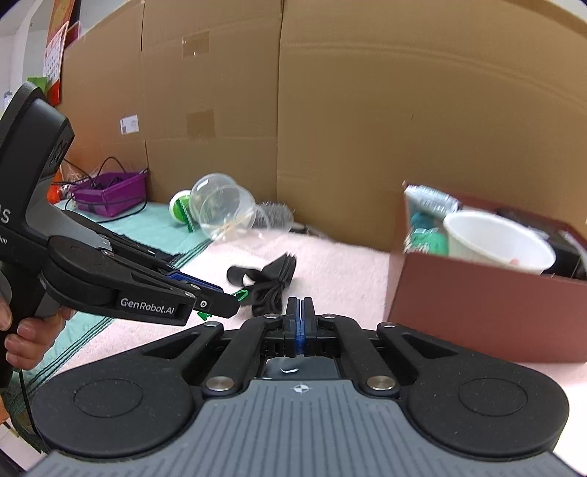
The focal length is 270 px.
Query: Compute the norm of the vector from the purple bin at pixel column 110, row 193 to the point at column 325, row 101. Use millimetres.
Result: 465 millimeters
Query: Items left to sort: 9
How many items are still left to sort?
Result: 9 items
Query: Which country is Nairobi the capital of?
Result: Kenya
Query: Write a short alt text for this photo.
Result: A black gripper reaches over a cloth-covered table with assorted items and cardboard panels behind it.
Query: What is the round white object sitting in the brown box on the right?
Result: A white bowl
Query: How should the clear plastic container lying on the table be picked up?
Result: Grip it gently by its sides so the thin plastic doesn't get crushed.
